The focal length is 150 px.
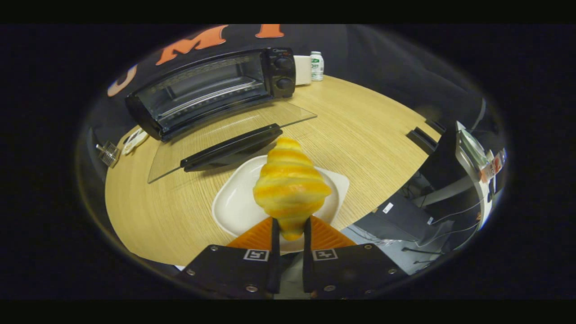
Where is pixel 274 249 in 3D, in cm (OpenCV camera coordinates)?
(-1.1, 6.3, 8.4)

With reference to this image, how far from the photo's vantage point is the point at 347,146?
232 mm

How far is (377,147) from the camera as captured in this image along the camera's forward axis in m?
0.228

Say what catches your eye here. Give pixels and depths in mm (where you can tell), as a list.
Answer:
- white plate [234,207]: 176 mm
- small white bottle [317,65]: 460 mm
- black toaster oven [211,90]
- light wood-grain table [360,130]: 257 mm

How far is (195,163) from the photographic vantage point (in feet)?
0.536

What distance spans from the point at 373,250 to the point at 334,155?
174 millimetres

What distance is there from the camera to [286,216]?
11.8 cm

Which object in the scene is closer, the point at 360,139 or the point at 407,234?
the point at 360,139

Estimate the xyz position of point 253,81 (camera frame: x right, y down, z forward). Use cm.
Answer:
(-9.4, -24.5, 29.6)

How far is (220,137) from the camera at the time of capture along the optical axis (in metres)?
0.264

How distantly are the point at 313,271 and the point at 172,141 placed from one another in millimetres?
405

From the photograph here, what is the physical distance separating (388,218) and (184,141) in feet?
2.378

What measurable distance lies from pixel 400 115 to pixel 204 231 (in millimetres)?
528

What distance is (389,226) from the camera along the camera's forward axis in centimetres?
46.4

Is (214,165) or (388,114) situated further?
(388,114)

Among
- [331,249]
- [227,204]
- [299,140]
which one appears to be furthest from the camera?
[299,140]

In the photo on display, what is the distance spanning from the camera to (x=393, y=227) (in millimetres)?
450

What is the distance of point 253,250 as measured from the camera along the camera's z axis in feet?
0.246
